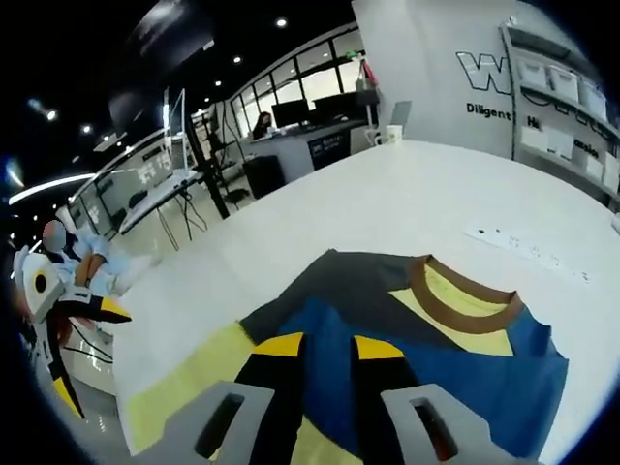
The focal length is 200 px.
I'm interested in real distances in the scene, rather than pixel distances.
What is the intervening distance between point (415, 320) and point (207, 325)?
0.24 meters

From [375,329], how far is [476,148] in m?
2.51

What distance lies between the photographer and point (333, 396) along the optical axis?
0.418 feet

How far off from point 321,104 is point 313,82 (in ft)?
1.99

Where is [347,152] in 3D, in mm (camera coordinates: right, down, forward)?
(285, -1016, 2164)

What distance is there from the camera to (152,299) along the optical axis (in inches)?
10.62

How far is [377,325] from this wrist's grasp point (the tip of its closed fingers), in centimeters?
6.5

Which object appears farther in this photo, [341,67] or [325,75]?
[325,75]

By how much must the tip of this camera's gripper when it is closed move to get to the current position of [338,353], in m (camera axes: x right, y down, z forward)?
(0.003, 0.040, 0.031)

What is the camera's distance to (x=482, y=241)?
228 millimetres

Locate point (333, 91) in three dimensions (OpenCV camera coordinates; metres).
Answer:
(0.209, -2.724, 2.983)

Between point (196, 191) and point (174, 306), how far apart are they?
13.609 feet

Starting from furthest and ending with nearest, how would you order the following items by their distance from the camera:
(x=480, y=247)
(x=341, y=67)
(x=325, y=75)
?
(x=325, y=75) > (x=341, y=67) > (x=480, y=247)

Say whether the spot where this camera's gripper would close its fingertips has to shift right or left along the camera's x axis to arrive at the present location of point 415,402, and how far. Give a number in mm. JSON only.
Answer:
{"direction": "right", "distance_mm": 21}

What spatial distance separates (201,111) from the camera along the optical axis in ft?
13.95

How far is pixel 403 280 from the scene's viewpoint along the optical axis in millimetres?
209

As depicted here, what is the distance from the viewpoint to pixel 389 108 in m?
1.93

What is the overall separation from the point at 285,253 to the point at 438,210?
0.26 m

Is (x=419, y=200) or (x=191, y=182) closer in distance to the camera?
(x=419, y=200)

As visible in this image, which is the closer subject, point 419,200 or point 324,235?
point 324,235

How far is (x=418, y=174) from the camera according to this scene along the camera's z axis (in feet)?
1.46

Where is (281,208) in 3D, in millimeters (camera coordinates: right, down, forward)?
(-87, -71, 430)

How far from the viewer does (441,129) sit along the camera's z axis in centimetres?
178.5

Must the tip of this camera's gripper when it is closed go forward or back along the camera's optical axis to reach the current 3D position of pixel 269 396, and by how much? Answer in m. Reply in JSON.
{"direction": "back", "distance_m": 0.077}

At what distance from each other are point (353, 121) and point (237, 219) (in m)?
2.13

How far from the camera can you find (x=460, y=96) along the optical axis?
1.41m

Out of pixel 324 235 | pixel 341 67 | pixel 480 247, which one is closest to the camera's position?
pixel 480 247
